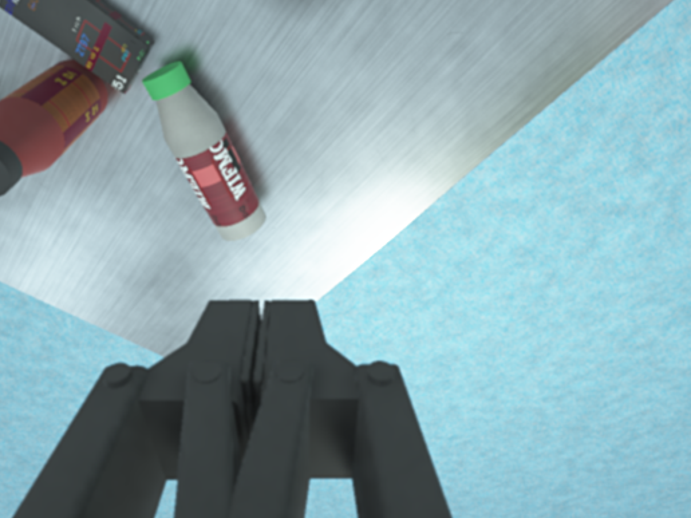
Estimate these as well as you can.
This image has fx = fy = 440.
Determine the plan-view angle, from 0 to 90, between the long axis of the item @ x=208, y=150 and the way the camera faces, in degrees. 12
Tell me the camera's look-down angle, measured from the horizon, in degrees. 52
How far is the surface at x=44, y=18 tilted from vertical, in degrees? 90
